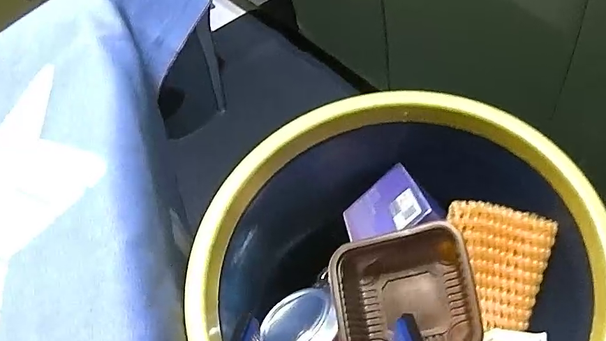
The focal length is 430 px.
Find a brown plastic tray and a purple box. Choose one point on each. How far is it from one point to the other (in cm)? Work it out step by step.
Brown plastic tray: at (416, 270), depth ≈ 21.1 cm
Purple box: at (396, 203), depth ≈ 25.6 cm
Offset across the image ≈ 3.5 cm
Depth offset = 25.6 - 21.1 = 4.5 cm
Distance = √(offset across the image² + depth offset²) = √(3.5² + 4.5²) = 5.7 cm
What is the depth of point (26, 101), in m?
0.255
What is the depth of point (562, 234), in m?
0.222
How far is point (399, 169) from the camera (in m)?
0.281
